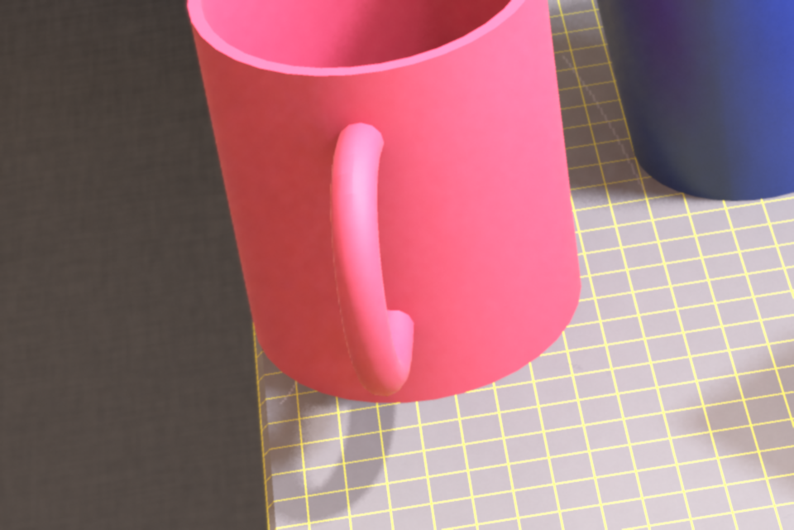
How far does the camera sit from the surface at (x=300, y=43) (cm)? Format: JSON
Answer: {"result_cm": 69.5}
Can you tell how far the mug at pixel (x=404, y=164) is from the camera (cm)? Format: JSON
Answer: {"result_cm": 63.0}
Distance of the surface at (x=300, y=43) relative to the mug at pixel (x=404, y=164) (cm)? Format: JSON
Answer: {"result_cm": 7.7}
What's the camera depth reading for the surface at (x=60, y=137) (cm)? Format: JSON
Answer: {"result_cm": 194.9}
